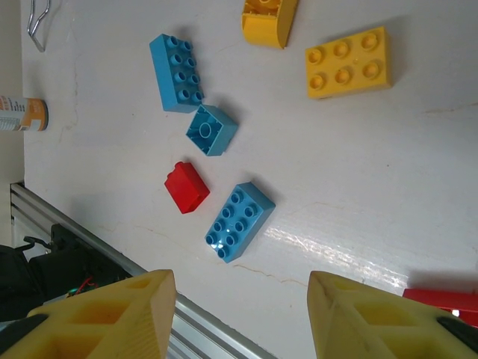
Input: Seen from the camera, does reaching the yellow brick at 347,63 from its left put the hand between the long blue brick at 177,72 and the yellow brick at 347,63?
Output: yes
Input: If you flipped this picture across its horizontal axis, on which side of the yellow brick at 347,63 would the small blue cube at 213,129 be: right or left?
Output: left
